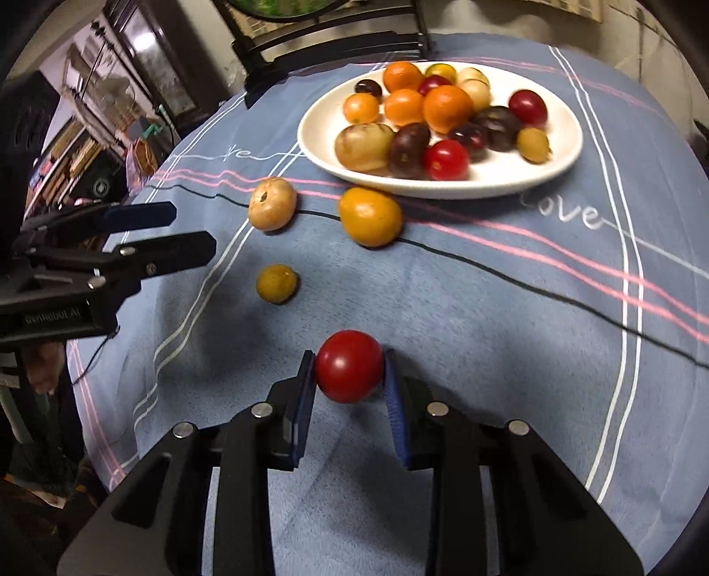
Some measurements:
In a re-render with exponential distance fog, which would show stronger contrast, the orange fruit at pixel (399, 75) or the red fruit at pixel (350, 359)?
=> the red fruit
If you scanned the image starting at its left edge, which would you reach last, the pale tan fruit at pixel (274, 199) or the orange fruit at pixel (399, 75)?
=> the orange fruit
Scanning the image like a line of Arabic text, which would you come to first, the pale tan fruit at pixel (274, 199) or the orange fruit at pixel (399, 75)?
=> the orange fruit
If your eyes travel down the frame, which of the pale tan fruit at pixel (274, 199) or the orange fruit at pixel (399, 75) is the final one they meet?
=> the pale tan fruit
